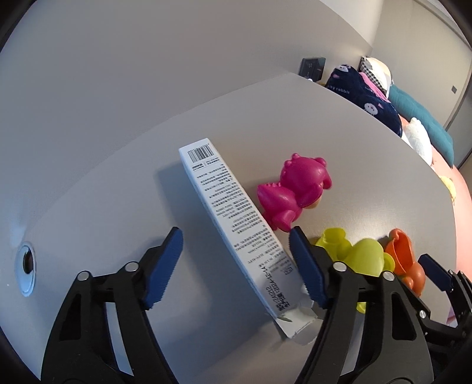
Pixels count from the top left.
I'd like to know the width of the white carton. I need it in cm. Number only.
2.8
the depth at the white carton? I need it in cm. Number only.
9.4
